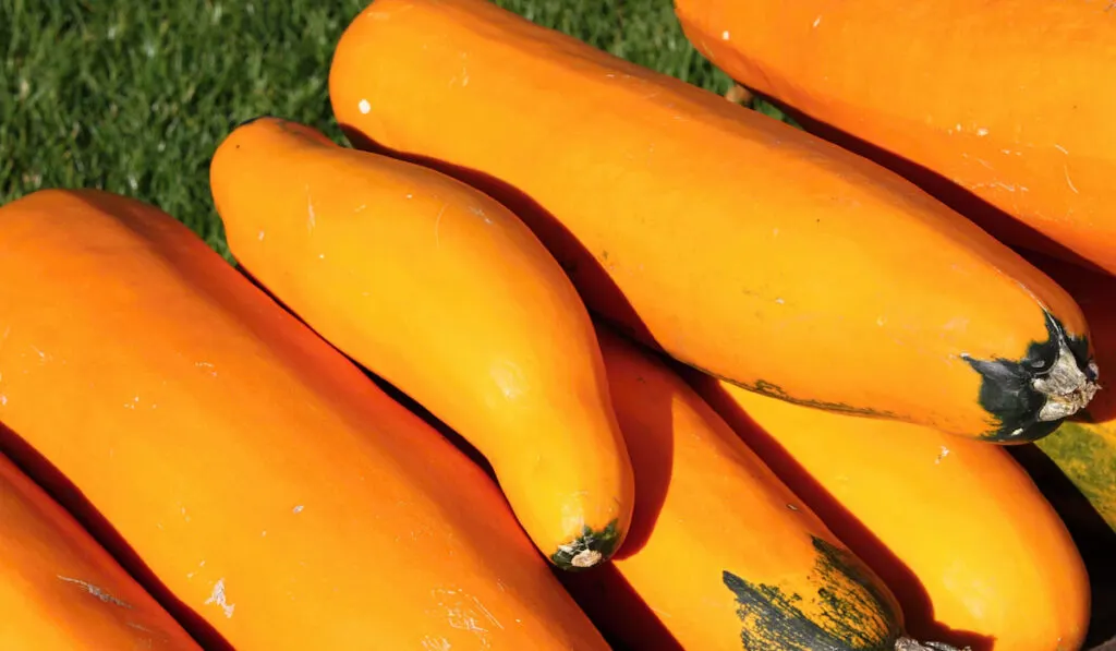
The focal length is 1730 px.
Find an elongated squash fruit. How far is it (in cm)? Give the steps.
Pixel: (440, 316)
Edge pixels: (243, 125), (632, 501)
Size in pixels = sqrt((632 - 243)^2 + (501 - 125)^2) = 541 px
True size ≈ 28.0 cm
Depth = focal length * true size / size in pixels = 1730 * 28.0 / 541 = 89.5 cm
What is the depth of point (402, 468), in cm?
88.5
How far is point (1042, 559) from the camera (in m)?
0.929
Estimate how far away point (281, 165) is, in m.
0.986
